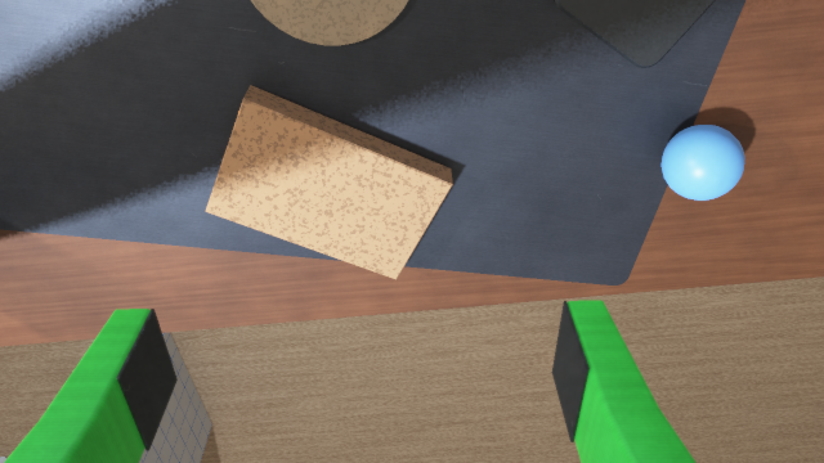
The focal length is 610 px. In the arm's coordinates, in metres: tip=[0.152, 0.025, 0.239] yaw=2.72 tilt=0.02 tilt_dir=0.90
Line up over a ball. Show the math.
Ball: at (703, 162)
Going straight down, the gripper lands at: (387, 14)
Gap right in the picture ≈ 0.168 m
Gap up in the picture ≈ -0.069 m
Picture right, in the arm's axes = (cos(yaw), sin(yaw)) = (cos(2.72), sin(2.72)) = (-0.912, 0.409)
Picture up, in the arm's axes = (-sin(yaw), cos(yaw)) = (-0.409, -0.912)
Move = gap right × picture right + gap up × picture up = 0.168 × (-0.912, 0.409) + (-0.069) × (-0.409, -0.912) = (-0.125, 0.132) m
Goal = tip + move = (0.152, 0.025) + (-0.125, 0.132) = (0.027, 0.157) m
Distance to move = √((-0.125)² + 0.132²) = 0.182 m
Already lined up (within 0.02 m)? 0.182 ≥ 0.02, so no
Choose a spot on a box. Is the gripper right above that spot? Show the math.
Box: at (326, 185)
Going straight down, the gripper lands at: (387, 14)
Gap right in the picture ≈ -0.038 m
Gap up in the picture ≈ -0.092 m
Picture right, in the arm's axes = (cos(yaw), sin(yaw)) = (cos(2.72), sin(2.72)) = (-0.912, 0.409)
Picture up, in the arm's axes = (-sin(yaw), cos(yaw)) = (-0.409, -0.912)
Move = gap right × picture right + gap up × picture up = -0.038 × (-0.912, 0.409) + (-0.092) × (-0.409, -0.912) = (0.072, 0.068) m
Goal = tip + move = (0.152, 0.025) + (0.072, 0.068) = (0.224, 0.093) m
Distance to move = √(0.072² + 0.068²) = 0.099 m
Lined up (within 0.02 m)? 0.099 ≥ 0.02, so no
